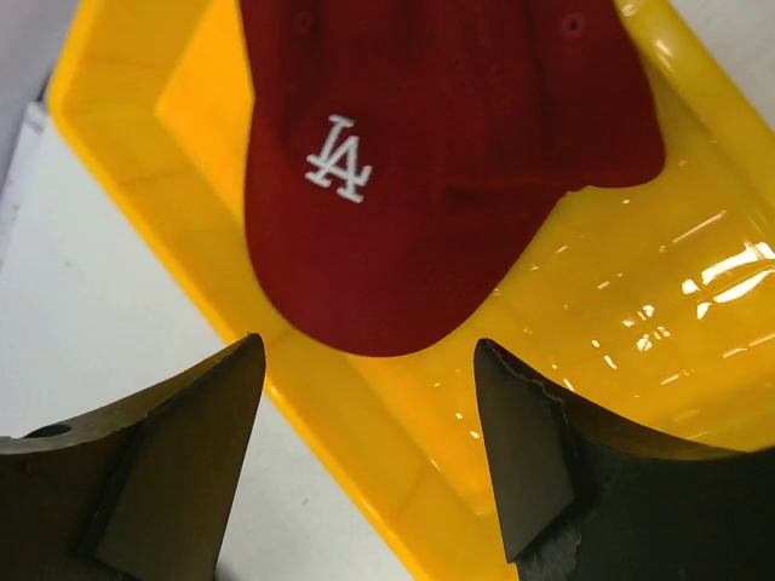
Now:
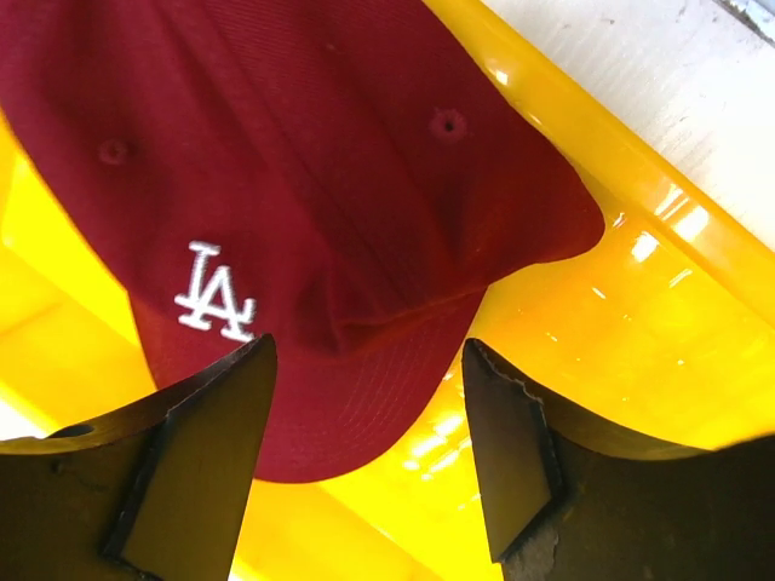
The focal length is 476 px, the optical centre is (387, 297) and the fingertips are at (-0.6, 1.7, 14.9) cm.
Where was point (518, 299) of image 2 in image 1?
[579, 219]
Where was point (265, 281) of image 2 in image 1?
[385, 154]
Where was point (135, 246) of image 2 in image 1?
[289, 107]
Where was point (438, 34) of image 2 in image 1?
out of view
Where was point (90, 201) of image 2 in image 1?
[267, 64]
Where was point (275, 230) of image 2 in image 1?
[403, 114]
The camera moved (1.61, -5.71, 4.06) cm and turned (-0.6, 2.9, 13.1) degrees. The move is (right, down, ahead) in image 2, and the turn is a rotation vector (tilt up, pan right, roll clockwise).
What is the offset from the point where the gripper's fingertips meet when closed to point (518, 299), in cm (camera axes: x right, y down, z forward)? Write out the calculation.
Same point in image 1: (579, 219)
Lens distortion: small
Without the rotation = (579, 219) rotated by (0.6, -2.9, -13.1) degrees = (529, 177)
Shift in y = 177 - 299 = -122 px
Pixels from centre = 177 - 297 = -120 px
Depth = (focal length · move down - pixels from centre · move ahead) / shift = (476 · (-5.71) - (-120) · 4.06) / (-122) = (-2717.96 - (-487.2)) / (-122) = -2230.76 / (-122) = 18.3 cm
Right of the camera = (x - centre x) · depth / focal length = (518 - 387) · 18.3 / 476 = 5.0 cm
Down from the camera = (y - centre y) · depth / focal length = (299 - 297) · 18.3 / 476 = 0.1 cm
From the fingertips = (right, down, depth) - fingertips = (5.0, 0.1, 18.3) - (-0.6, 1.7, 14.9) = (5.6, -1.6, 3.4) cm
Would the fingertips close on that exact spot? no
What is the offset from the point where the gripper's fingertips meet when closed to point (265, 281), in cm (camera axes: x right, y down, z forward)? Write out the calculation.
Same point in image 1: (385, 154)
Lens distortion: small
Without the rotation = (385, 154) rotated by (0.6, -2.9, -13.1) degrees = (328, 155)
Shift in y = 155 - 281 = -126 px
Pixels from centre = 155 - 297 = -142 px
Depth = (focal length · move down - pixels from centre · move ahead) / shift = (476 · (-5.71) - (-142) · 4.06) / (-126) = (-2717.96 - (-576.52)) / (-126) = -2141.44 / (-126) = 17.0 cm
Right of the camera = (x - centre x) · depth / focal length = (265 - 387) · 17.0 / 476 = -4.4 cm
Down from the camera = (y - centre y) · depth / focal length = (281 - 297) · 17.0 / 476 = -0.6 cm
From the fingertips = (right, down, depth) - fingertips = (-4.4, -0.6, 17.0) - (-0.6, 1.7, 14.9) = (-3.8, -2.3, 2.1) cm
Would the fingertips close on that exact spot? no
